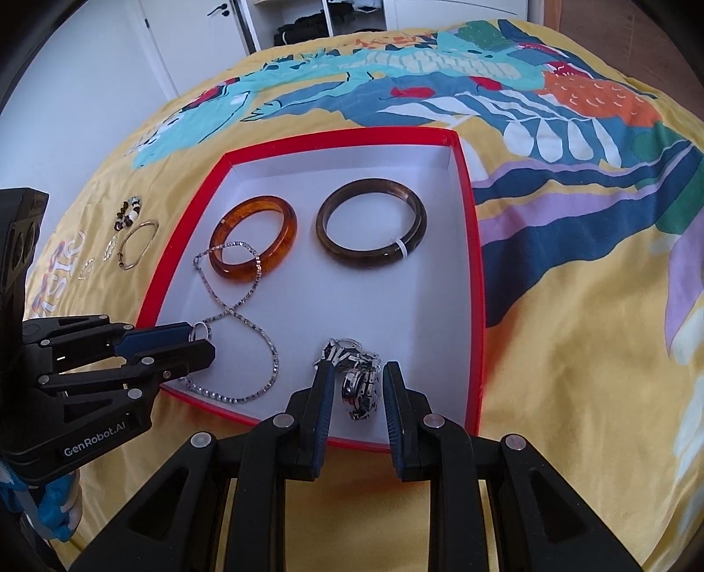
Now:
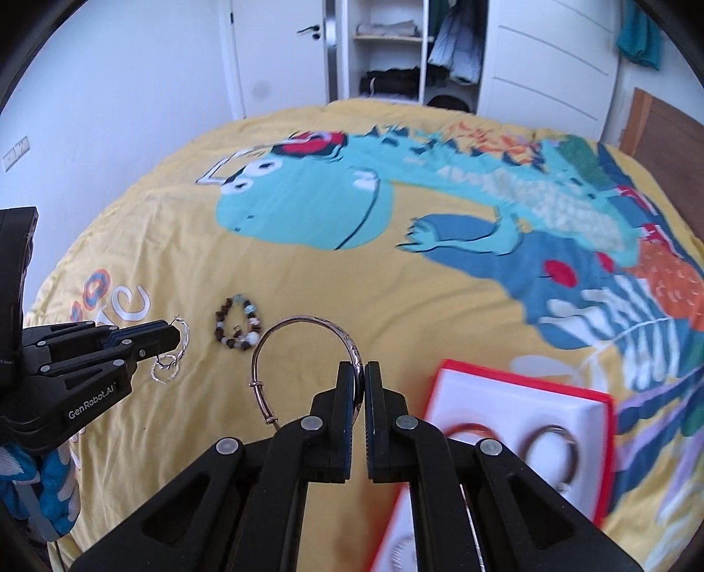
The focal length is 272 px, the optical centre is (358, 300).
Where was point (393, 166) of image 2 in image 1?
[268, 81]
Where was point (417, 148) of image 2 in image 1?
[298, 64]
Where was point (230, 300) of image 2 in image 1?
[126, 203]
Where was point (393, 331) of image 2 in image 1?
hidden
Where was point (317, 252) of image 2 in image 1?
[185, 150]
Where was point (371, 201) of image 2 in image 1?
[238, 107]
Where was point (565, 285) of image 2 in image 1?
[416, 97]
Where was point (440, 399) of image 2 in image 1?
[238, 192]
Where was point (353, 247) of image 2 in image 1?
[211, 136]
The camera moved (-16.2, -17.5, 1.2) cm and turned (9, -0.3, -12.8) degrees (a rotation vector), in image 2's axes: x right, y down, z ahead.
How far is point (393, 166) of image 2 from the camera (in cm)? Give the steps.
In image 1: (268, 81)
Lens distortion: too large to triangulate
Depth ~ 48.9 cm
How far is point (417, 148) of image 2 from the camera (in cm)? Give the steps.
In image 1: (298, 64)
Lens distortion: too large to triangulate
Depth ~ 55.5 cm
